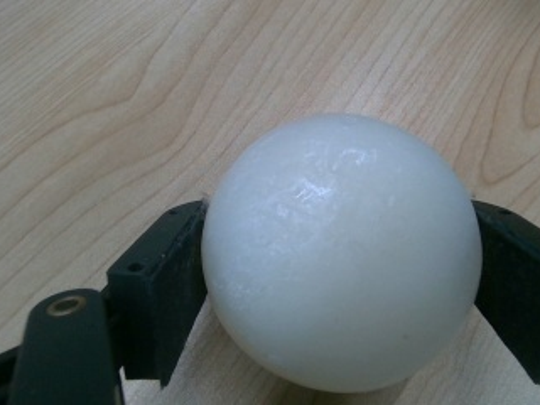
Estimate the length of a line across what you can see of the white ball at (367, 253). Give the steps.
Physical size ≈ 5.7 cm
Edge pixels: (203, 253), (480, 253)
Size in pixels = 480 - 203 = 277 px
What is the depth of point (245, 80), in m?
0.131
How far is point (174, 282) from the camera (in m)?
0.073
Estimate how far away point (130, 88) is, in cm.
13.0
